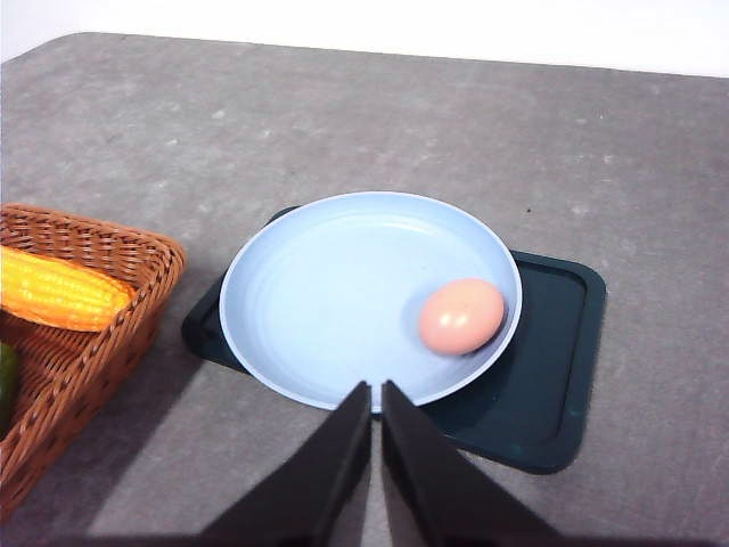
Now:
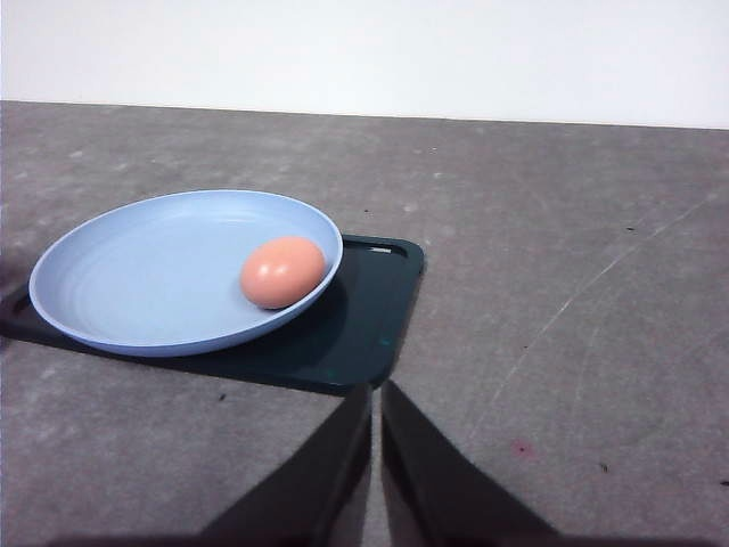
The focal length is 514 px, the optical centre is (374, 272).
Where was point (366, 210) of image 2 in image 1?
[529, 209]
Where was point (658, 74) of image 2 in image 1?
out of view
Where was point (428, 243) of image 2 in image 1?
[606, 264]
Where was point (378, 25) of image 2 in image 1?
out of view
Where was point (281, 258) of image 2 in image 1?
[462, 306]
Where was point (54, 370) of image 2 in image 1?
[246, 402]
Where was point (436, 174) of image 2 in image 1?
[607, 158]
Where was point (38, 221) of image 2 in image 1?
[199, 206]
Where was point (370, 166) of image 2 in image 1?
[528, 143]
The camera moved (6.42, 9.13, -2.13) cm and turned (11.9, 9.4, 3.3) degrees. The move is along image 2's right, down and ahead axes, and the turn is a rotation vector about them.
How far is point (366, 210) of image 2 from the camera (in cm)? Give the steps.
Match in image 1: (529, 209)
Lens distortion: small
Without the rotation = (529, 209) rotated by (-11.9, -9.4, -3.3) degrees = (439, 311)
Parallax in y = 311 - 210 = 101 px
Pixels from centre = 311 - 272 = 39 px
Depth = (focal length · move down - pixels from centre · move ahead) / parallax = (514 · 9.13 - 39 · (-2.13)) / 101 = (4692.82 - (-83.07)) / 101 = 4775.89 / 101 = 47.3 cm
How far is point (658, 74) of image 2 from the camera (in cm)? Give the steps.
Match in image 1: out of view, so can't triangulate
Depth ≈ 61.8 cm
